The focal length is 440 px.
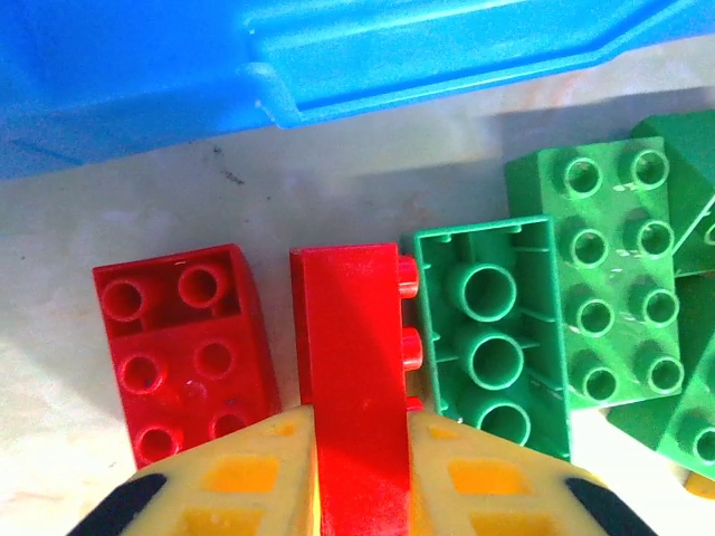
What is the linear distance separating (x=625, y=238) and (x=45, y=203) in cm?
14.2

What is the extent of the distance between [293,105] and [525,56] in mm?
48

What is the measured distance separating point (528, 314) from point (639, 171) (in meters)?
0.041

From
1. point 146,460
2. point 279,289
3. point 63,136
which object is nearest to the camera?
point 63,136

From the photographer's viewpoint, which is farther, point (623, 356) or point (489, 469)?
point (623, 356)

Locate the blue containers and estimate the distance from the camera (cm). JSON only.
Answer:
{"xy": [335, 56], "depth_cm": 6.8}

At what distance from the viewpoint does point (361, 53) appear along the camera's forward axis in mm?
69

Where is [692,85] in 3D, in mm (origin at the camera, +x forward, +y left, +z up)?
(122, -94, 51)

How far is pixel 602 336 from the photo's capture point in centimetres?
10.3

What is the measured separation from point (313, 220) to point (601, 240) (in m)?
0.069

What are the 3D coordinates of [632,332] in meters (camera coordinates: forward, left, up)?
(0.103, -0.065, -0.015)

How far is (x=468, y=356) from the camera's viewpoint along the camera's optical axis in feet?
0.325

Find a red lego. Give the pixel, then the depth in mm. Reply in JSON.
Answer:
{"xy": [352, 346], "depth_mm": 83}

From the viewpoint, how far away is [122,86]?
0.058 meters

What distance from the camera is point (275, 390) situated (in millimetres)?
114

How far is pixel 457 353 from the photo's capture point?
0.337ft

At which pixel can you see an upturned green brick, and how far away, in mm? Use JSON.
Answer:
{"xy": [492, 329], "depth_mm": 102}

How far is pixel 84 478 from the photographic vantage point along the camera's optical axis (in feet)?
0.381

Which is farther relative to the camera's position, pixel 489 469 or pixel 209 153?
pixel 209 153

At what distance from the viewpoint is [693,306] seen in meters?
0.112
